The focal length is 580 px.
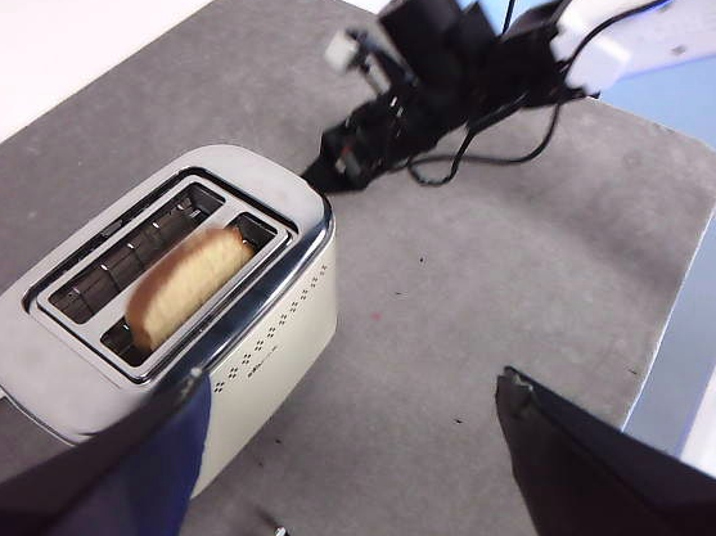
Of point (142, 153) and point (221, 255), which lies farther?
point (142, 153)

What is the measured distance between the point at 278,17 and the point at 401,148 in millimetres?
434

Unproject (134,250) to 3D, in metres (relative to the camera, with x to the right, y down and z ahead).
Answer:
(-0.172, -0.014, 0.449)

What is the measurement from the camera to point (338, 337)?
1.934 feet

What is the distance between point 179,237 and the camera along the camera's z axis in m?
0.480

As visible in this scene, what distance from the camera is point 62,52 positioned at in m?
0.756

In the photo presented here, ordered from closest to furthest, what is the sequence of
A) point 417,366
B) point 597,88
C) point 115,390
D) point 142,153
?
point 115,390 → point 597,88 → point 417,366 → point 142,153

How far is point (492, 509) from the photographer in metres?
0.494

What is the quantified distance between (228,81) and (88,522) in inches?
31.84

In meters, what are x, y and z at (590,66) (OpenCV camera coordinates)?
(0.181, -0.157, 0.459)

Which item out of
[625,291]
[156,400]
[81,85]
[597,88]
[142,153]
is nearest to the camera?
[156,400]

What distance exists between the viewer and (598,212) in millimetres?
689

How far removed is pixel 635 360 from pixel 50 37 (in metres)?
0.772

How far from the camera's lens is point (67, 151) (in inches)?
28.78

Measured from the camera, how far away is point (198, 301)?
0.402m

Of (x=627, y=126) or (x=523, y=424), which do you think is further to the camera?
(x=627, y=126)

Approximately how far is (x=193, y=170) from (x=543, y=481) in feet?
1.389

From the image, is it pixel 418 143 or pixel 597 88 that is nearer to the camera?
pixel 597 88

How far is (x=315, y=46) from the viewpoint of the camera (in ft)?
2.858

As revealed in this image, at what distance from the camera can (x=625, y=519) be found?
0.083m

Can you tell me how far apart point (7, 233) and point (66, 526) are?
0.683m

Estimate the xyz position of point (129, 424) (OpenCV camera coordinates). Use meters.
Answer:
(-0.040, 0.027, 0.102)

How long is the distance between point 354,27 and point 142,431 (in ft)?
2.938
